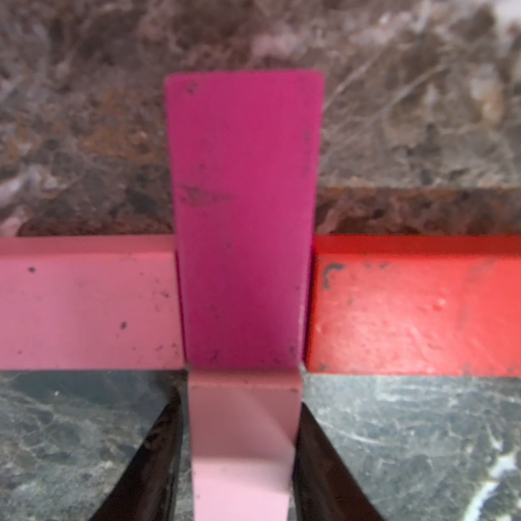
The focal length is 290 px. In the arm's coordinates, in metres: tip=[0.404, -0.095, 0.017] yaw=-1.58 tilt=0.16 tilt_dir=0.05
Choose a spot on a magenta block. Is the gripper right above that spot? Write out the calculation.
Magenta block: pixel (243, 217)
Spot straight below the gripper: (233, 417)
Gap right in the picture ≈ 0.002 m
Gap up in the picture ≈ 0.066 m
Picture right, in the arm's axes = (cos(yaw), sin(yaw)) = (cos(-1.58), sin(-1.58)) = (-0.009, -1.000)
Picture up, in the arm's axes = (-sin(yaw), cos(yaw)) = (1.000, -0.009)
Move = gap right × picture right + gap up × picture up = 0.002 × (-0.009, -1.000) + 0.066 × (1.000, -0.009) = (0.066, -0.003) m
Goal = tip + move = (0.404, -0.095) + (0.066, -0.003) = (0.470, -0.098) m
Distance to move = √(0.066² + (-0.003)²) = 0.066 m
Lined up (within 0.02 m)? 0.066 ≥ 0.02, so no
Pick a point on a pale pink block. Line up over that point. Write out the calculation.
Pale pink block: pixel (243, 451)
Spot straight below the gripper: (233, 417)
Gap right in the picture ≈ 0.002 m
Gap up in the picture ≈ 0.006 m (measured in the arm's xy plane; from this camera angle, the point appears below the landing spot)
Picture right, in the arm's axes = (cos(yaw), sin(yaw)) = (cos(-1.58), sin(-1.58)) = (-0.009, -1.000)
Picture up, in the arm's axes = (-sin(yaw), cos(yaw)) = (1.000, -0.009)
Move = gap right × picture right + gap up × picture up = 0.002 × (-0.009, -1.000) + 0.006 × (1.000, -0.009) = (0.006, -0.002) m
Goal = tip + move = (0.404, -0.095) + (0.006, -0.002) = (0.410, -0.097) m
Distance to move = √(0.006² + (-0.002)²) = 0.006 m
Lined up before moving (within 0.02 m)? 0.006 < 0.02, so yes
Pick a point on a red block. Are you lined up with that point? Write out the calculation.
Red block: pixel (446, 311)
Spot straight below the gripper: (233, 417)
Gap right in the picture ≈ 0.049 m
Gap up in the picture ≈ 0.045 m
Picture right, in the arm's axes = (cos(yaw), sin(yaw)) = (cos(-1.58), sin(-1.58)) = (-0.009, -1.000)
Picture up, in the arm's axes = (-sin(yaw), cos(yaw)) = (1.000, -0.009)
Move = gap right × picture right + gap up × picture up = 0.049 × (-0.009, -1.000) + 0.045 × (1.000, -0.009) = (0.045, -0.049) m
Goal = tip + move = (0.404, -0.095) + (0.045, -0.049) = (0.449, -0.144) m
Distance to move = √(0.045² + (-0.049)²) = 0.067 m
Lined up (within 0.02 m)? 0.067 ≥ 0.02, so no
